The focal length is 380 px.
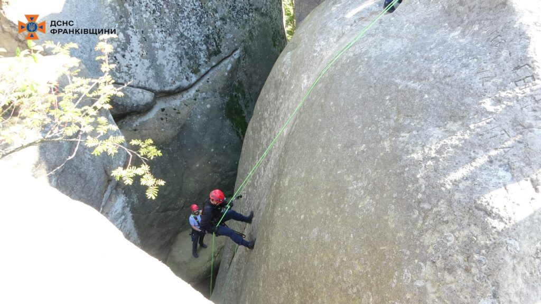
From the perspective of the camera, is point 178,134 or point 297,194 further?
point 178,134

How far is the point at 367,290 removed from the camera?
10.2 feet

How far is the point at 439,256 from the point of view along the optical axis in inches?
109

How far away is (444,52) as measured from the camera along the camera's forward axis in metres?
3.51

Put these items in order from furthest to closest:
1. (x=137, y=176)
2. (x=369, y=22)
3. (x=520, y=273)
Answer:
(x=137, y=176)
(x=369, y=22)
(x=520, y=273)

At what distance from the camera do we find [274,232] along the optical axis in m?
4.50

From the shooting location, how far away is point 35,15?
21.5 feet

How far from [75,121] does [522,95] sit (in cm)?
463

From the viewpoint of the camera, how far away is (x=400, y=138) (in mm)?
3309

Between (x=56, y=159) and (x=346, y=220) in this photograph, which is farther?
(x=56, y=159)

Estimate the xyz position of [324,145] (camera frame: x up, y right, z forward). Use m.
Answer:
(0.07, 0.57, 4.07)

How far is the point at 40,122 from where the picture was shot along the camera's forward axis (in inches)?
178

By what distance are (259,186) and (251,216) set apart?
0.51m

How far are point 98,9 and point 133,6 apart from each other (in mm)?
637

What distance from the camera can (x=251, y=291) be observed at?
481 cm

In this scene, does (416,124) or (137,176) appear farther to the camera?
(137,176)

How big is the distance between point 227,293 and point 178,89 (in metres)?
4.22

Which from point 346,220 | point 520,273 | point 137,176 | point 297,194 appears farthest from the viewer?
point 137,176

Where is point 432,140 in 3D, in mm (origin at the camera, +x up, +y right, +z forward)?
(97, 1325, 3102)

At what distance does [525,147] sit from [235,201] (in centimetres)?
527

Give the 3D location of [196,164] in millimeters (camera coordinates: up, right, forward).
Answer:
(-285, -1634, 8367)

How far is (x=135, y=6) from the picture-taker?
24.0ft

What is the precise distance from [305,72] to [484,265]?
12.9 feet
